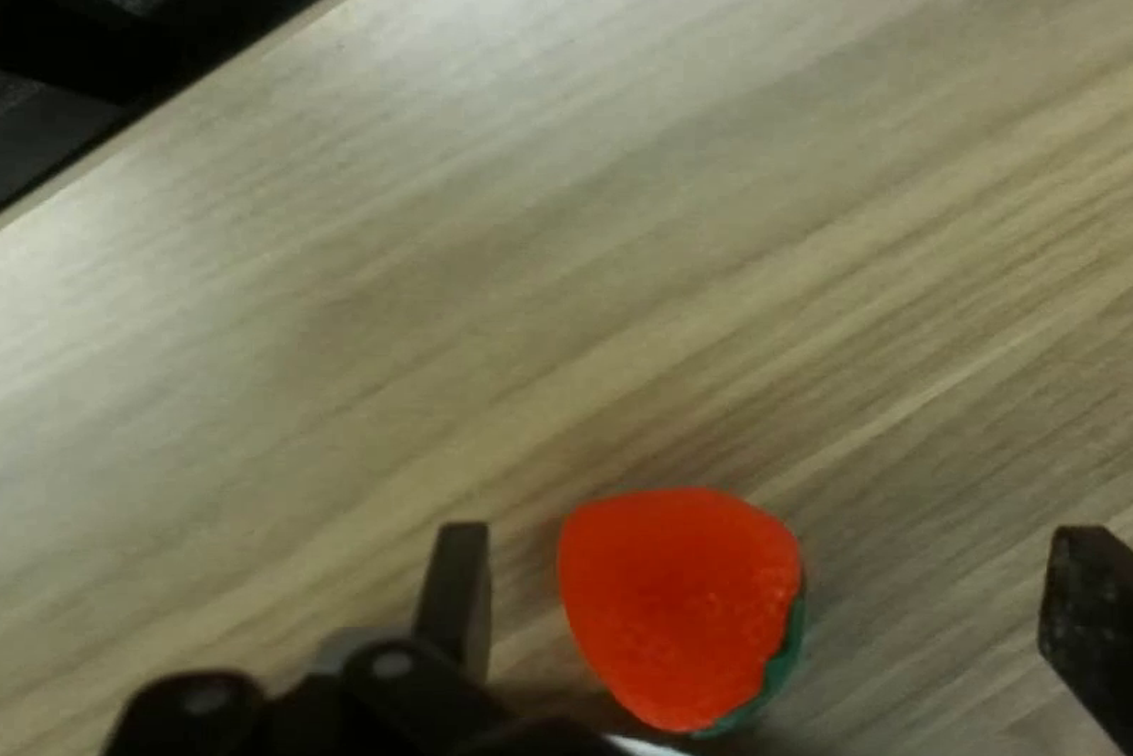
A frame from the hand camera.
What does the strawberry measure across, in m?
About 0.042 metres.
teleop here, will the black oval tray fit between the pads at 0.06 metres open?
I can't answer that: there isn't a black oval tray in the photo.
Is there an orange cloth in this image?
Nope.
